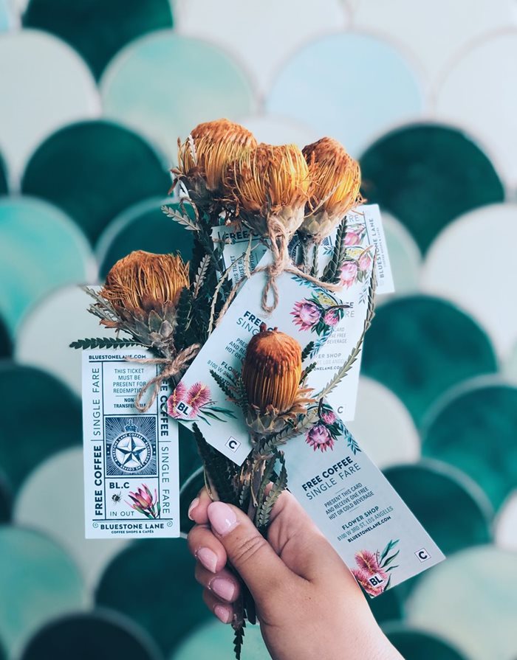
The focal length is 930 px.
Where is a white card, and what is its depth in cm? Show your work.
Location: (127, 450)
Edges: (112, 349), (139, 537)
Apparent span = √((139 - 112)² + (537 - 349)²) = 190 px
True span ≈ 11.5 cm
Depth = focal length × true span / apparent span = 930 × 11.5 / 190 = 56.3 cm
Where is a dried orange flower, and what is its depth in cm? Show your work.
Location: (329, 186)
Edges: (320, 240), (335, 140)
Apparent span = √((335 - 320)² + (240 - 140)²) = 101 px
True span ≈ 5.8 cm
Depth = focal length × true span / apparent span = 930 × 5.8 / 101 = 53.4 cm
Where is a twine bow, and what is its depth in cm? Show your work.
Location: (163, 374)
Edges: (134, 400), (199, 344)
Apparent span = √((199 - 134)² + (400 - 344)²) = 86 px
True span ≈ 5.1 cm
Depth = focal length × true span / apparent span = 930 × 5.1 / 86 = 55.2 cm
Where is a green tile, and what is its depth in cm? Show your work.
Location: (174, 88)
Edges: (100, 88), (251, 86)
Apparent span = √((251 - 100)² + (88 - 86)²) = 151 px
True span ≈ 13.4 cm
Depth = focal length × true span / apparent span = 930 × 13.4 / 151 = 82.5 cm
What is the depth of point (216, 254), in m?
0.55
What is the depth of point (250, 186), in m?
0.51
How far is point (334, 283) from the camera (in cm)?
55.2
